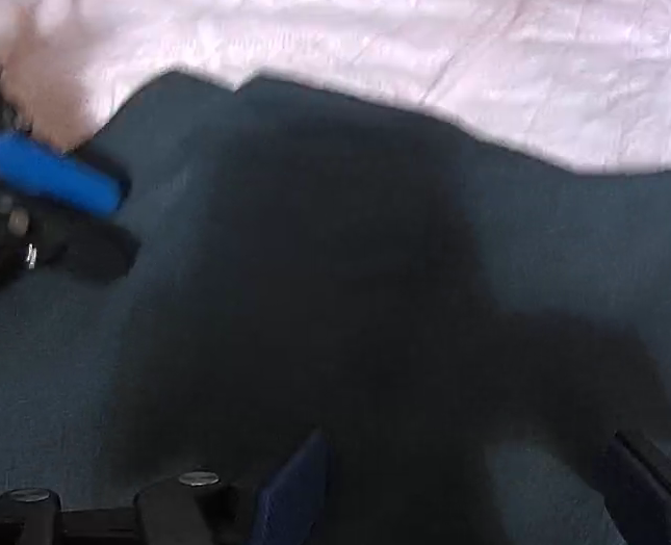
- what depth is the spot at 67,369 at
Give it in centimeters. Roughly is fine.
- 22 centimeters.
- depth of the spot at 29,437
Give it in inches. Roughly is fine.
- 7 inches.
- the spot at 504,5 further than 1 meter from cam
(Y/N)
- N.
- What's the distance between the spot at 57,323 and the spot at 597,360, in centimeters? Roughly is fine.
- 16 centimeters.
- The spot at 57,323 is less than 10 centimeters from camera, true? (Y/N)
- N.
